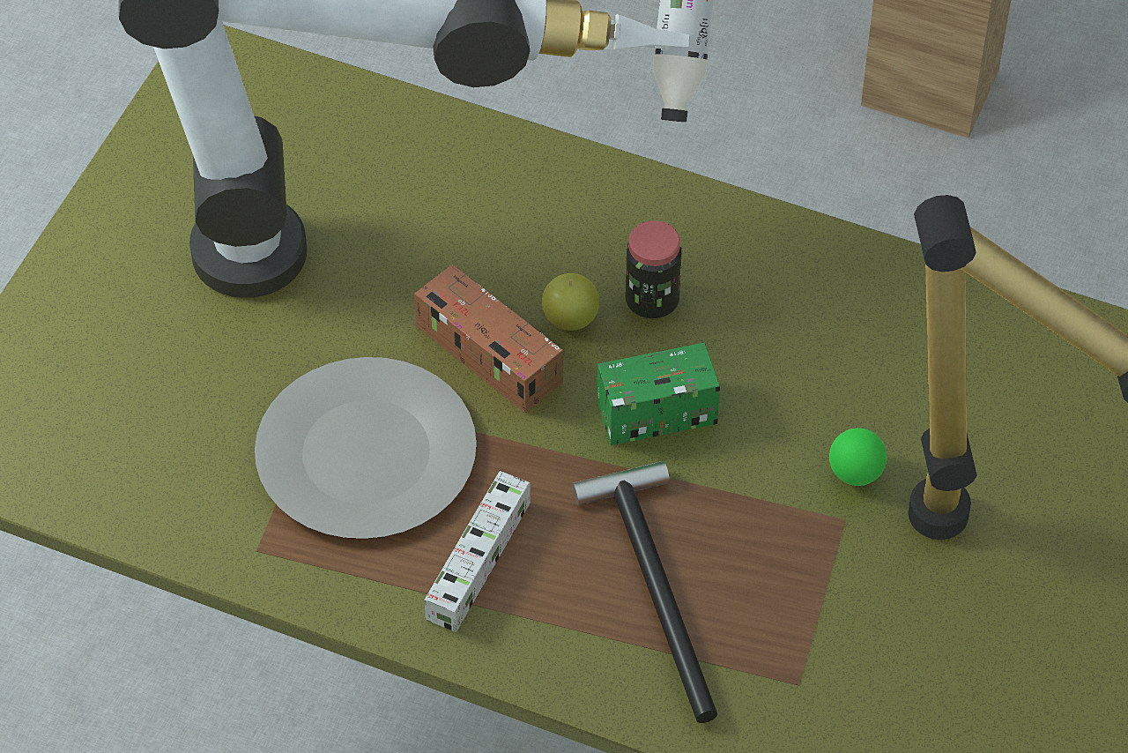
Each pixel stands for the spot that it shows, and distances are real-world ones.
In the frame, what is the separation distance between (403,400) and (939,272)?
2.514 ft

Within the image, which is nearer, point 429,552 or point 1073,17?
point 429,552

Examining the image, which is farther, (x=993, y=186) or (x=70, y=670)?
(x=993, y=186)

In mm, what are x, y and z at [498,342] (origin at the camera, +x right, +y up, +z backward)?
(-77, 40, -3439)

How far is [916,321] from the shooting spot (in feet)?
11.610

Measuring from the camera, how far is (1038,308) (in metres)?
2.973

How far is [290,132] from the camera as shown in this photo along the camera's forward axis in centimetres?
372.1

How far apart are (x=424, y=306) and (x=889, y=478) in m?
0.588

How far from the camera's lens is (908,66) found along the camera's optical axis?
15.625ft

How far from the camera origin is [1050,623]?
3283 mm

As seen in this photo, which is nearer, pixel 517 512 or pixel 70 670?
pixel 517 512

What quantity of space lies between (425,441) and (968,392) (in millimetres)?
648

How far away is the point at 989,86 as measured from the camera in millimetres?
4875

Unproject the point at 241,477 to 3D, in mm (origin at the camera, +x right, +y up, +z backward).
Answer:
(-376, -118, -3404)

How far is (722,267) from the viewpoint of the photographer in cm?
358.9

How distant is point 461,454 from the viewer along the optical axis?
340.6cm

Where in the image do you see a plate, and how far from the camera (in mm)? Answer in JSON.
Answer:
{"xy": [365, 447], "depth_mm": 3423}

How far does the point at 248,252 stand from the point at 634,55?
155.5cm
